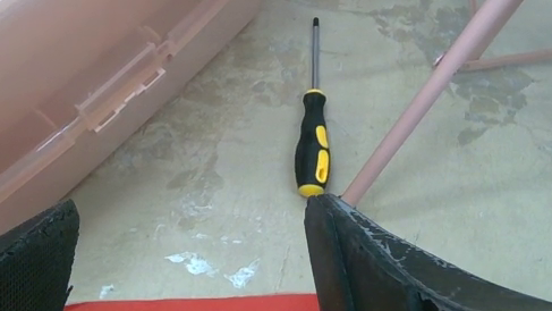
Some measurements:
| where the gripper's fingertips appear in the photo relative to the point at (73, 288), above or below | above |
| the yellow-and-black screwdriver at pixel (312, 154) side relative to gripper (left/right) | right |
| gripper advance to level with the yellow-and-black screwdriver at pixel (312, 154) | 17.2 cm |
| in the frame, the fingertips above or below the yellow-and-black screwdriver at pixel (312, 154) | below |
